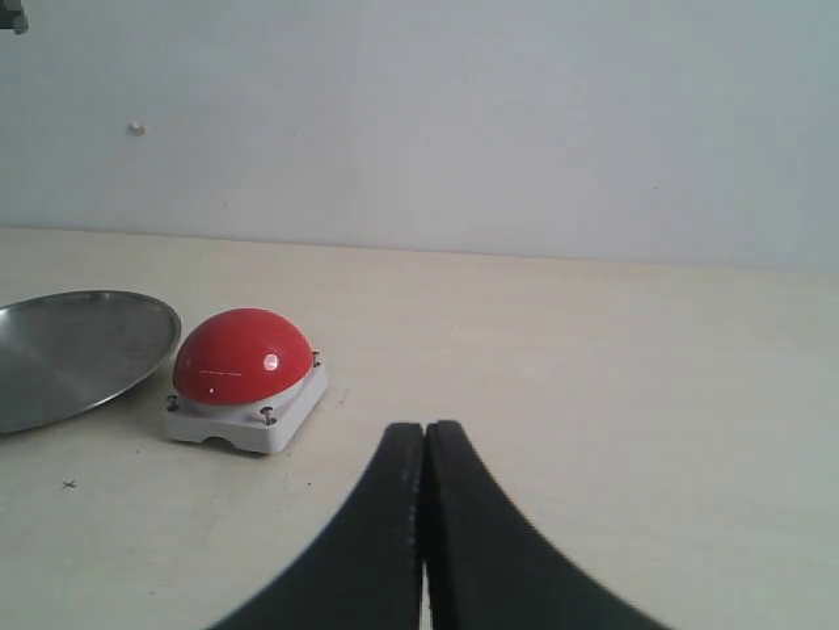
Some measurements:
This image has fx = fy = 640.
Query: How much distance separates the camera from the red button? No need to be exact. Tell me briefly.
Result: 408 mm from the camera.
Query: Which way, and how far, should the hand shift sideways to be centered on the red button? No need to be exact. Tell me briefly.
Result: Looks like 107 mm to the left.
